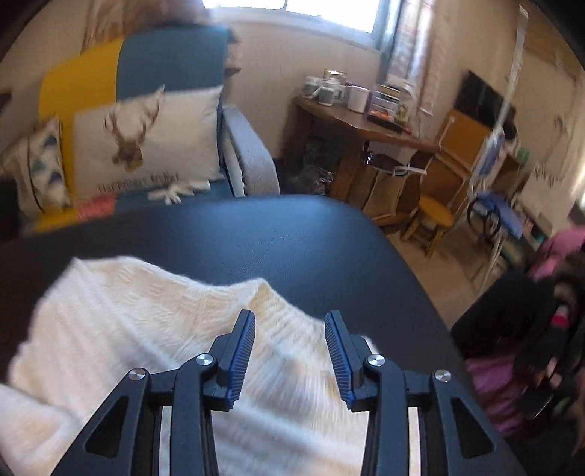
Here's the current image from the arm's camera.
the spot at pixel x=307, y=428 depth from viewpoint - 5.0 in
closest between the spot at pixel x=365, y=134 and the spot at pixel x=453, y=177 - the spot at pixel x=365, y=134
the spot at pixel x=376, y=335 vs the spot at pixel x=434, y=403 nearer - the spot at pixel x=434, y=403
the spot at pixel x=454, y=174 to the spot at pixel x=376, y=335 straight line - 59.9 in
relative depth the spot at pixel x=454, y=174 wrt the spot at pixel x=173, y=375 - 45.4 in
